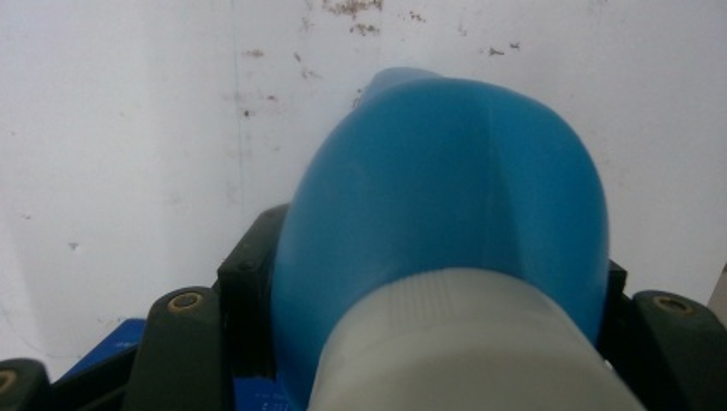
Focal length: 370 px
Question: Give me the range from the camera to the point at (232, 196). Give it in cm.
Answer: 22 cm

Question: Give me the range from the camera to the point at (396, 273). Give it in cm.
Answer: 7 cm

Question: Give me the range from the camera to the point at (482, 21). Give it in cm.
Answer: 19 cm

